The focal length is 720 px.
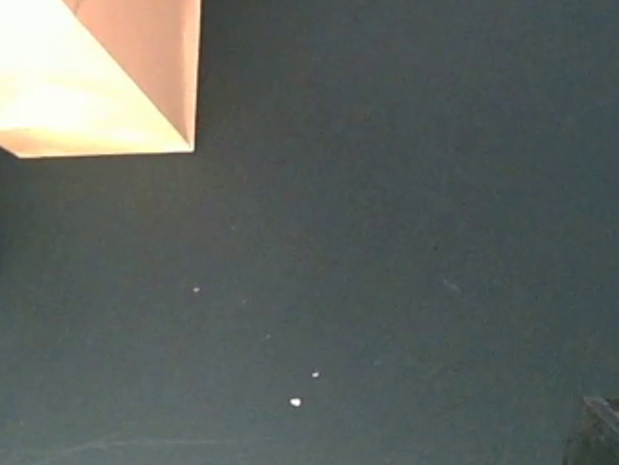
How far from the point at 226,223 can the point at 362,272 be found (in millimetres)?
79

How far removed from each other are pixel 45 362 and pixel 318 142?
0.20 metres

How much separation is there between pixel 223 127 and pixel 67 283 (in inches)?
4.97

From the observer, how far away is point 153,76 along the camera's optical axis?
13.29 inches

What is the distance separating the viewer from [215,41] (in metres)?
0.42

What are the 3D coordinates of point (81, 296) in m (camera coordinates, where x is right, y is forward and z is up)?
(-0.129, 0.399, -0.036)

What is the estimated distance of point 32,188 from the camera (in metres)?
0.41

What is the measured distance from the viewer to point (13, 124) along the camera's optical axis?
0.36 meters

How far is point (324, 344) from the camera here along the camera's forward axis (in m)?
0.38

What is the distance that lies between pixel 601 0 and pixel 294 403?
0.909 ft

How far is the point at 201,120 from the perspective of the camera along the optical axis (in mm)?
413

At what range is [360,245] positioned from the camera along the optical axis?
0.39 metres

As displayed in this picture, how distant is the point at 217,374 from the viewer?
38.4 centimetres

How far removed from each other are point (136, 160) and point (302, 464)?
0.19 m

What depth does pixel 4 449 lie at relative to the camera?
386 millimetres

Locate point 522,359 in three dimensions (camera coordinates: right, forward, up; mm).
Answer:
(105, 372, -63)

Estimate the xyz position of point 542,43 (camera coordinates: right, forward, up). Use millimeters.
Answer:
(129, 404, 105)

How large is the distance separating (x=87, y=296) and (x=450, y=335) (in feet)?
0.65
